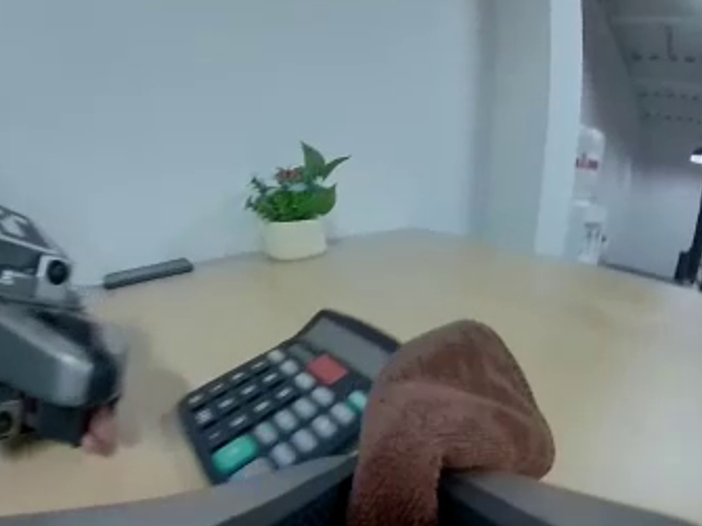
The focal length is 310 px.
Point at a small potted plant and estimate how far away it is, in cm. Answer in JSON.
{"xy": [292, 210], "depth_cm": 59.0}
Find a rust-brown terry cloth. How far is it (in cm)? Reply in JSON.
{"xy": [449, 403], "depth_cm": 9.9}
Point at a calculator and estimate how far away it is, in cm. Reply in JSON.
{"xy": [292, 403], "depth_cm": 19.3}
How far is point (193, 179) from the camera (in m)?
0.558
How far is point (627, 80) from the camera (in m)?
3.422
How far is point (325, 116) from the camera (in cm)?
72.9
